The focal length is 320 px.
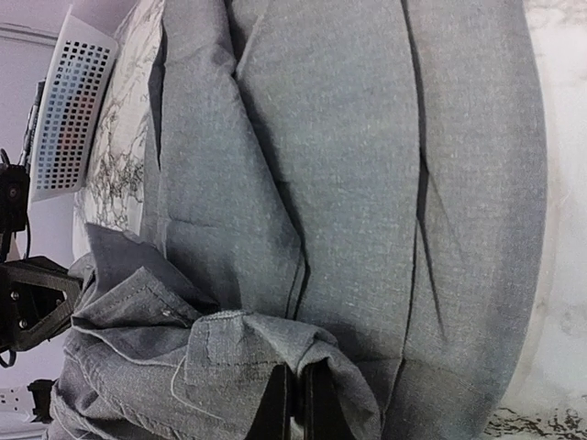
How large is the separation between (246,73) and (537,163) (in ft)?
0.457

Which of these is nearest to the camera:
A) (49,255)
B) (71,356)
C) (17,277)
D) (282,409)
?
(282,409)

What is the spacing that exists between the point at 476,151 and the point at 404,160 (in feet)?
0.082

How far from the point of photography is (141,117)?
0.290 metres

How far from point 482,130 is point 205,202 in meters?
0.135

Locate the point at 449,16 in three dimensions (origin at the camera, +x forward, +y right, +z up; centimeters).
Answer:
(9.0, 6.1, 7.4)

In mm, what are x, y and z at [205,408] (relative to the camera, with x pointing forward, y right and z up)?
(99, -29, -70)

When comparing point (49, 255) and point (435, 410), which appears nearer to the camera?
point (435, 410)

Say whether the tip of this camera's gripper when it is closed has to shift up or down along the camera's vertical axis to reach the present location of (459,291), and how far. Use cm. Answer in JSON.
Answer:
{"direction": "up", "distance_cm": 2.9}

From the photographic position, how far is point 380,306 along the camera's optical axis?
10.4 centimetres

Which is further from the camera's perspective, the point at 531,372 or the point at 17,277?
the point at 17,277

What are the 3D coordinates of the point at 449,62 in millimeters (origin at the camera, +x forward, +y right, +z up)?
(92, 58, 54)

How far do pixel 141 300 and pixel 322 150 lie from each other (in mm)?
103

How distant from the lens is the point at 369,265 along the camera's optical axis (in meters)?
0.109

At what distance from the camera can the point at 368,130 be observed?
11.1 centimetres

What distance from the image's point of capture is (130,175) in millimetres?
300

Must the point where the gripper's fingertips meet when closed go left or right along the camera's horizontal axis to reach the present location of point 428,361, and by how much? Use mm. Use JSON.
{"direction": "right", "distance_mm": 47}

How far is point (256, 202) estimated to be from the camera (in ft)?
0.459

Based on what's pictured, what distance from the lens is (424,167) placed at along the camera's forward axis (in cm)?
9.8

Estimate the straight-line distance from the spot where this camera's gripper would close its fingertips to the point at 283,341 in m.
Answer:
0.013

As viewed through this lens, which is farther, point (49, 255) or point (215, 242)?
point (49, 255)

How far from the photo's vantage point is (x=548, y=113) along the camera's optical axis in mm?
69

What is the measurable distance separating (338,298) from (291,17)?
0.132 metres

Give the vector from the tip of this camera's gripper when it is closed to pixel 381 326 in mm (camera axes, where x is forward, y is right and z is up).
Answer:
(10, 32, 14)

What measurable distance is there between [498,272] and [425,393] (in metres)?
0.048

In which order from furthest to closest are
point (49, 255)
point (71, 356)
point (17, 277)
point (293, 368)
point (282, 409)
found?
point (49, 255) → point (17, 277) → point (71, 356) → point (293, 368) → point (282, 409)

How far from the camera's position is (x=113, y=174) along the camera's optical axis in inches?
13.80
